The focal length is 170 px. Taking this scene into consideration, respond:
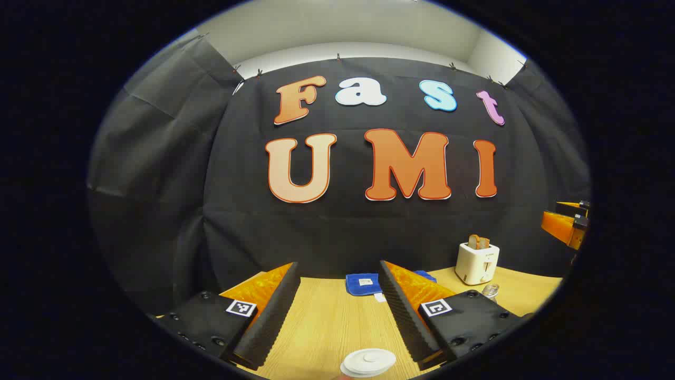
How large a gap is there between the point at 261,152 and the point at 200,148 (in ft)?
1.130

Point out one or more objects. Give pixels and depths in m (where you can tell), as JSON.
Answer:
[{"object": "wooden table", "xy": [327, 317], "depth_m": 0.374}, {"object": "white toaster", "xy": [476, 262]}, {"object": "white teacup lid", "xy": [368, 362]}]

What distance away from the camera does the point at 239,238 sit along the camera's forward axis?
0.666 m

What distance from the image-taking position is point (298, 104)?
0.692m

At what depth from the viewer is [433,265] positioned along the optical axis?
602 mm

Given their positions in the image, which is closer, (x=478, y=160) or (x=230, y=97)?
(x=478, y=160)

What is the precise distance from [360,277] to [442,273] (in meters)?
0.389

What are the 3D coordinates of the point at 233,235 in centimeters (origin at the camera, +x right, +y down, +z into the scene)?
(-49.2, 22.6, 65.9)

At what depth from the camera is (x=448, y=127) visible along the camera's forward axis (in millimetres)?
583

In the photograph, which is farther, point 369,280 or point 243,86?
point 243,86

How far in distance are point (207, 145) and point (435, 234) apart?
3.812 ft

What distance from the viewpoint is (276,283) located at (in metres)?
0.105

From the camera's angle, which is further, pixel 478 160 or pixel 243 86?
pixel 243 86

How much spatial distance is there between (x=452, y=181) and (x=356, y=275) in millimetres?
597

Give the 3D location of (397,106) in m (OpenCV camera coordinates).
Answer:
(0.268, -0.440, 0.631)

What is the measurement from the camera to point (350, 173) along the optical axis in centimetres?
65.2

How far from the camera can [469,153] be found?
550 millimetres

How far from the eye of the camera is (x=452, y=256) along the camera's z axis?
58.6 centimetres
